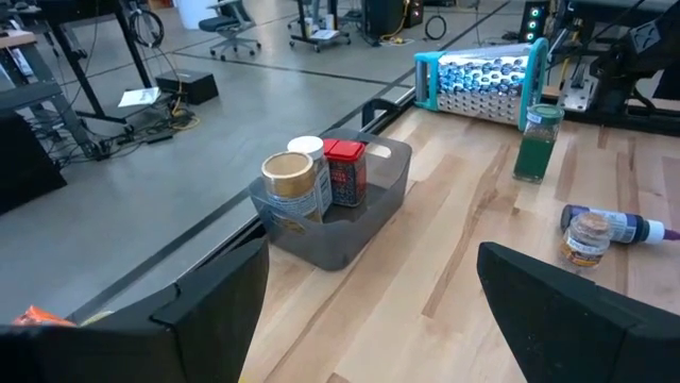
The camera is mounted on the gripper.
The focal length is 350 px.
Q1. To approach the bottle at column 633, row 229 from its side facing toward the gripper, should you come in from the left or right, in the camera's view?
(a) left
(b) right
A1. a

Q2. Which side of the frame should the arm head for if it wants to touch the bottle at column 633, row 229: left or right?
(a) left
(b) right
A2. b

